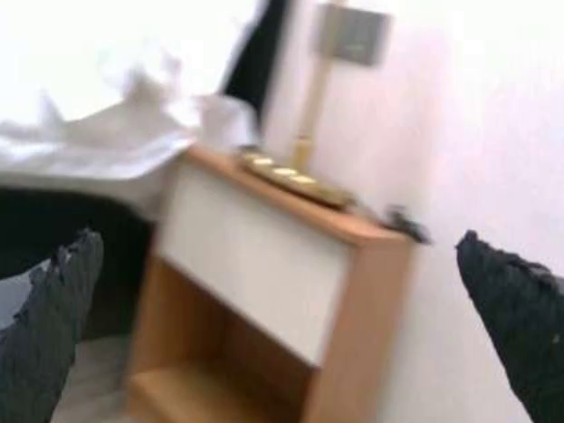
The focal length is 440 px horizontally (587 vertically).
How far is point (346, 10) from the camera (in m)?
1.03
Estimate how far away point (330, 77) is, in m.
1.06
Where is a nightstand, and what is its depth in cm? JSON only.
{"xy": [272, 296], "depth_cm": 68.8}
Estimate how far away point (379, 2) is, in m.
0.98
